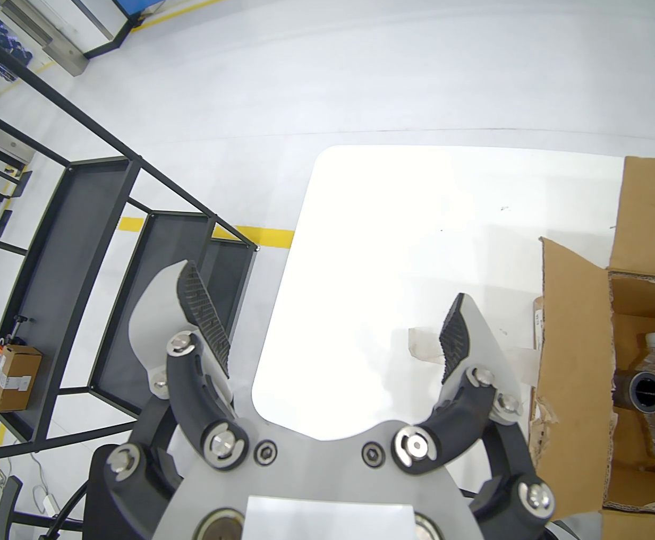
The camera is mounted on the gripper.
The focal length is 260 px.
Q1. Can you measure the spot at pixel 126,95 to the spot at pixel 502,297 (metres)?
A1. Estimated: 3.03 metres.

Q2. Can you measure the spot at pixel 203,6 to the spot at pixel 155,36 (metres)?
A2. Estimated: 0.54 metres.

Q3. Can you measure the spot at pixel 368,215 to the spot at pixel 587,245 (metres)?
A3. Estimated: 0.37 metres.

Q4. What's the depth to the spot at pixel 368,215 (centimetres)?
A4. Roughly 52 centimetres from the viewpoint.

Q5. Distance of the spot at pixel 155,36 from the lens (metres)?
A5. 2.23 metres or so.

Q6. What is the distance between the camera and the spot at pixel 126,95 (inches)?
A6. Somewhere near 80 inches.

